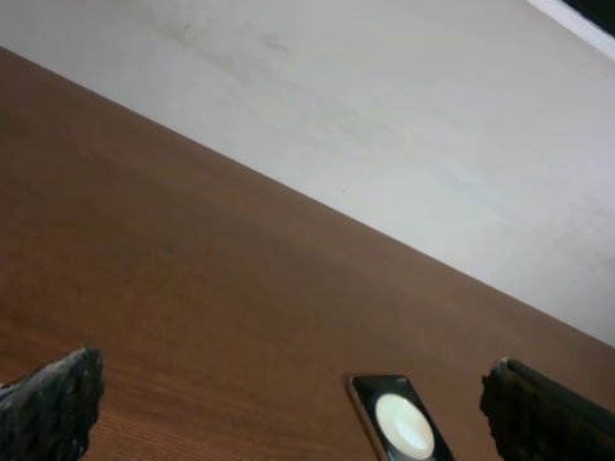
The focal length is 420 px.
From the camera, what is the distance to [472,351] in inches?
20.19

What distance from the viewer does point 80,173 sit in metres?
0.408

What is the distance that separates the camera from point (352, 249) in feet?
1.884

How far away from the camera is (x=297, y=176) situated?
627 mm

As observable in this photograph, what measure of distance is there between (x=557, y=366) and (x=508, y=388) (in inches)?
24.45

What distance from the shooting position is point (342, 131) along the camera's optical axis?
1.947 feet

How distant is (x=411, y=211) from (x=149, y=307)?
0.450m

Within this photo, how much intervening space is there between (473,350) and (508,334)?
121 mm

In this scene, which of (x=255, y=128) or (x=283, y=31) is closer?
(x=283, y=31)

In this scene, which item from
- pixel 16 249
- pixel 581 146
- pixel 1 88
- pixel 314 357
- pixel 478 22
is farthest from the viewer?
pixel 581 146

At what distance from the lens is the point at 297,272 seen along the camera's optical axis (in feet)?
1.510

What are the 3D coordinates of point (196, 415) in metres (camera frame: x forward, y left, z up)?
(0.267, 0.072, -0.120)

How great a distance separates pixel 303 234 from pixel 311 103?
0.186 m

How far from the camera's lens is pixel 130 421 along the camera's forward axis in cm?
24.3

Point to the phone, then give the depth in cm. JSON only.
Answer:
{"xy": [400, 419], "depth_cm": 34.4}

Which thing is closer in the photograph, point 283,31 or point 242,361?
point 242,361

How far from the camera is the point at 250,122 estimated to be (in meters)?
0.588

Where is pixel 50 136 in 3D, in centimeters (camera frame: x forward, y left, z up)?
(43.3, 27.2, 10.0)
